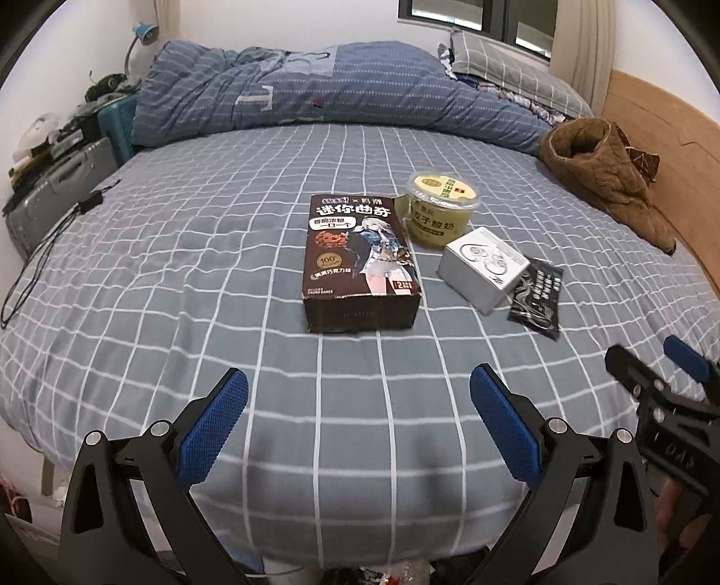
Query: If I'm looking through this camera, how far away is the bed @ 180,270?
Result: 268 mm
